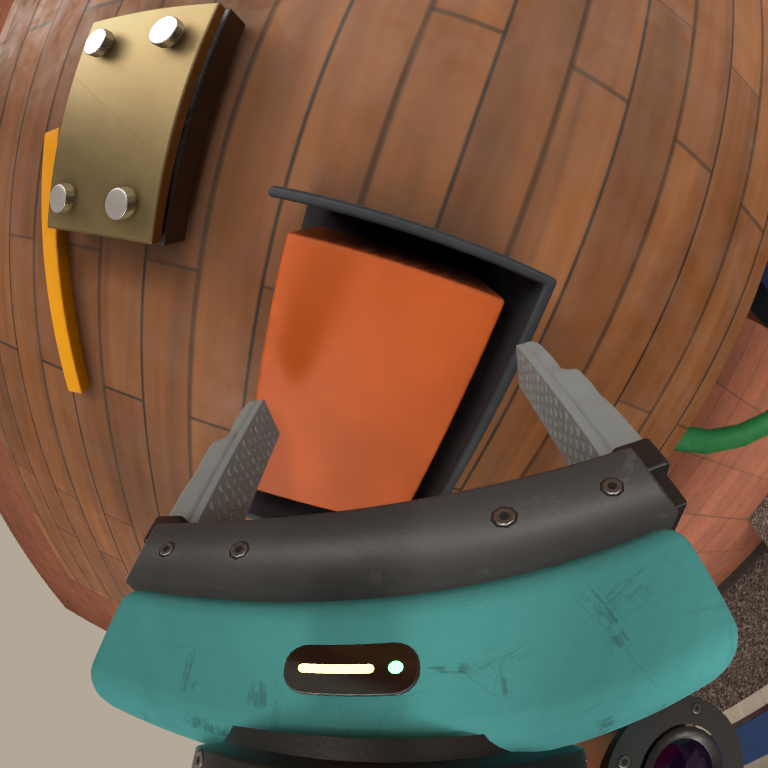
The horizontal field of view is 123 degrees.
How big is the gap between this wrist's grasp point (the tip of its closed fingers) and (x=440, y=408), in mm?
42

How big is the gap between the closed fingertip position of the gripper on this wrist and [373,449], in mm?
55

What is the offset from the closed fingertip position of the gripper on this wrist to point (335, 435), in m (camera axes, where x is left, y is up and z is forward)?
(0.029, -0.024, 0.040)

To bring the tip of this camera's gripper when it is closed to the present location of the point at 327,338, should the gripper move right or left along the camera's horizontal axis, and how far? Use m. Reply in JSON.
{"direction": "left", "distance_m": 0.029}

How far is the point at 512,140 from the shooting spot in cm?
18.1

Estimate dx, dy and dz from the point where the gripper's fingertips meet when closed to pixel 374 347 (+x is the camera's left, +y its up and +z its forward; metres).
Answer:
(0.007, 0.021, 0.016)

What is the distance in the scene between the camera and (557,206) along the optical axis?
19.9 centimetres

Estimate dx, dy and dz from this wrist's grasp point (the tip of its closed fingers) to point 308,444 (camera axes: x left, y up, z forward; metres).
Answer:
(0.045, -0.030, 0.043)

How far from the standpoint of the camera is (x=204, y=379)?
0.262 metres

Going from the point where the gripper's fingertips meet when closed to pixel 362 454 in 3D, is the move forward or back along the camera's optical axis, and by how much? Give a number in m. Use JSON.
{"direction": "forward", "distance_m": 0.045}

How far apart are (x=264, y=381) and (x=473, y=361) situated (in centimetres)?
10.6

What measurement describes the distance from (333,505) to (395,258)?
0.153 metres

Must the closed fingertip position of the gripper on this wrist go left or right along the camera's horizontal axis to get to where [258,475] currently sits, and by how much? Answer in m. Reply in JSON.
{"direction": "left", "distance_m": 0.052}

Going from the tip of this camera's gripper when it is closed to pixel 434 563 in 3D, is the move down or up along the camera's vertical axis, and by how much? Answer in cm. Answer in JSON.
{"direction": "down", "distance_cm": 2.5}

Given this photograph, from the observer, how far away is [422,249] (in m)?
0.213

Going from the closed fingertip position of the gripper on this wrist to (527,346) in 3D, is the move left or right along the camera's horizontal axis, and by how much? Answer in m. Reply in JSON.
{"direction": "right", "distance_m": 0.055}

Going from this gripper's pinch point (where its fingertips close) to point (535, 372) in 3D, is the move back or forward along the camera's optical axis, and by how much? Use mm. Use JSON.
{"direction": "back", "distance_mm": 32}

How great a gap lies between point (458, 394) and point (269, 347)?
97 millimetres

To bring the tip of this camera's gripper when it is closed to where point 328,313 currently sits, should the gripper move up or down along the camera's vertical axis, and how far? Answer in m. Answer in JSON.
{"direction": "up", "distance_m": 0.036}

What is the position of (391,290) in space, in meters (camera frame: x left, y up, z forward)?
(-0.003, 0.042, 0.156)
